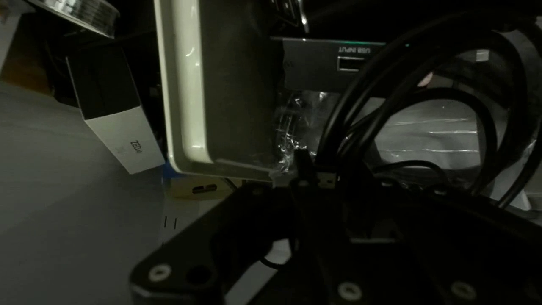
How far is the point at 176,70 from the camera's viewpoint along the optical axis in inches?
6.14

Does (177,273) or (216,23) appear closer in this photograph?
(177,273)

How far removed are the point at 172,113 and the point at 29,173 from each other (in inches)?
10.33

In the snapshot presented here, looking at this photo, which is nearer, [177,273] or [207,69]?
[177,273]

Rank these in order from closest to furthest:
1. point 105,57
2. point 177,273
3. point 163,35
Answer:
point 177,273 → point 163,35 → point 105,57

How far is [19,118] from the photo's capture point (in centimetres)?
30.6

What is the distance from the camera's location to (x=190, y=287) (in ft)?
0.27

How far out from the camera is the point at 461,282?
6.9 cm

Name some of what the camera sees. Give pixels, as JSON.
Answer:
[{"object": "black cable", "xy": [336, 121]}]

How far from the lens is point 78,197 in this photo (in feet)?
1.21

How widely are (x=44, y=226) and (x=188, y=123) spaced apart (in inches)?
11.44

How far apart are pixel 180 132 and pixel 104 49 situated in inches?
6.72

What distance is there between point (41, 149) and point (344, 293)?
1.207 feet

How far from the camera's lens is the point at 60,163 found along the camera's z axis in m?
0.34

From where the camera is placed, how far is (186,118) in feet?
0.54

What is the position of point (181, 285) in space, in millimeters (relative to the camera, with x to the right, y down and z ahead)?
(-23, 34, 79)

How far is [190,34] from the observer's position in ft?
0.49

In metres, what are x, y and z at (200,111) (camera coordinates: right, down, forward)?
(-0.037, -0.022, 0.161)
